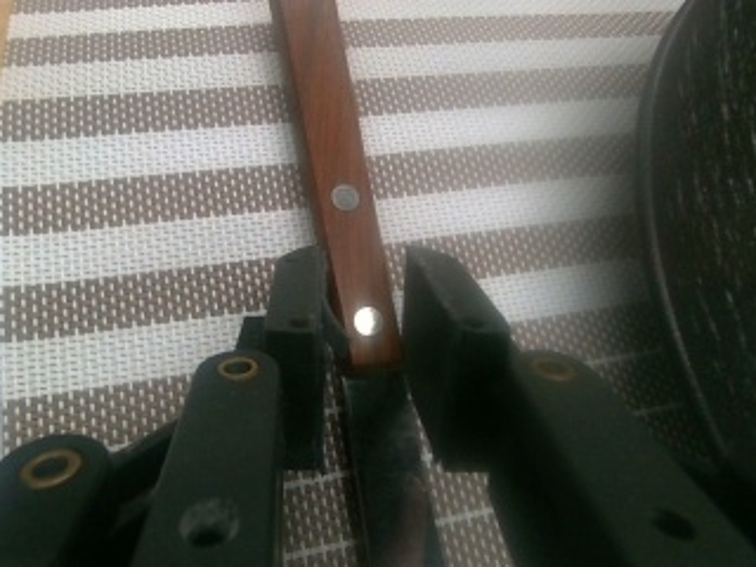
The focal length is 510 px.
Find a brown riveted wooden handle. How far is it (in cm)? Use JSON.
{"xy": [357, 230], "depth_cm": 10.0}
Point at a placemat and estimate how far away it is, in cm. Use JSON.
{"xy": [154, 211], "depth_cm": 11.3}
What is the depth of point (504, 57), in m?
0.140
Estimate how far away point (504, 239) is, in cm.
12.3
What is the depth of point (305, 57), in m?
0.122
